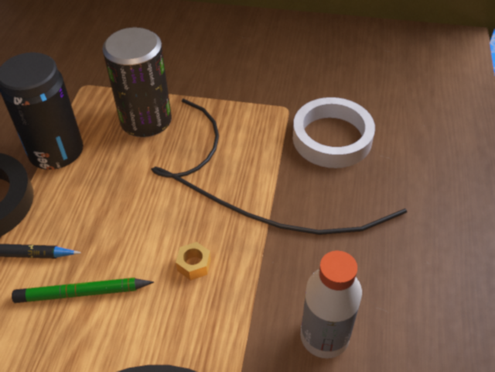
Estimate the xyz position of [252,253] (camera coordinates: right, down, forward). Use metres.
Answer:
(0.005, 0.071, 0.641)

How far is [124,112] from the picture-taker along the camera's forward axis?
72.2 centimetres

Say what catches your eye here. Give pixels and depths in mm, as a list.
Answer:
- can [138, 81]: 679 mm
- nut [189, 253]: 631 mm

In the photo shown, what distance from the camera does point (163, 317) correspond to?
23.34 inches

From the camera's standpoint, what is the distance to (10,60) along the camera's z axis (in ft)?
2.126

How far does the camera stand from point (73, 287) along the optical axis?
600mm

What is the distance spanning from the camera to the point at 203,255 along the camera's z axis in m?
0.619

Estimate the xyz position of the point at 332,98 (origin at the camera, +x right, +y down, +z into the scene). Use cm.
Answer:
(10.8, -11.2, 76.4)

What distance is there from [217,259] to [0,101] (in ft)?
1.278

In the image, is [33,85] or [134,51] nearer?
[33,85]

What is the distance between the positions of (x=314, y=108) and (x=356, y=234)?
0.598 ft

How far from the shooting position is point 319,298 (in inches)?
19.70

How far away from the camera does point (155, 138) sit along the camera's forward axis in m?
0.752

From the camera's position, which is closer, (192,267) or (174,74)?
(192,267)

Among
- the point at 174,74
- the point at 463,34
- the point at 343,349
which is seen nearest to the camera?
the point at 343,349

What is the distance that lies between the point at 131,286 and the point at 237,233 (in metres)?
0.128

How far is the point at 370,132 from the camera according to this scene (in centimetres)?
72.5

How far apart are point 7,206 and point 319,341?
364 millimetres
